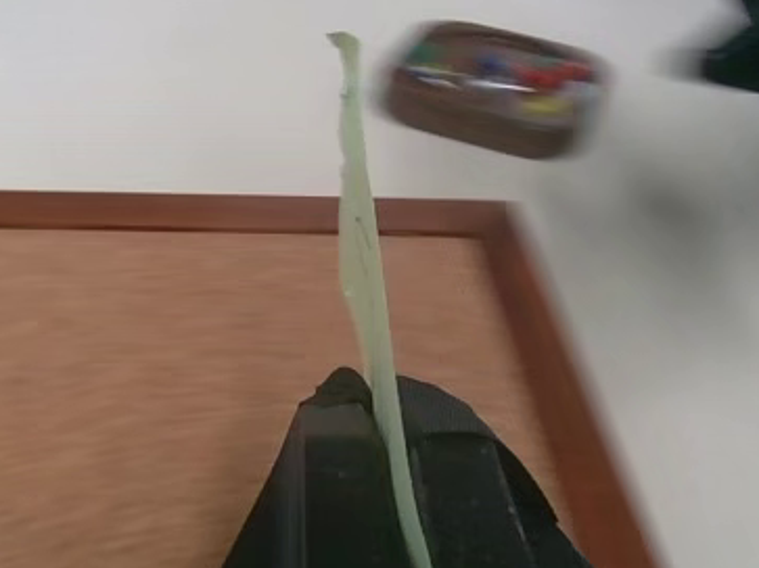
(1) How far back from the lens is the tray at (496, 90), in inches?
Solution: I'd say 13in.
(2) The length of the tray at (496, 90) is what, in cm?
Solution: I'd guess 9cm.
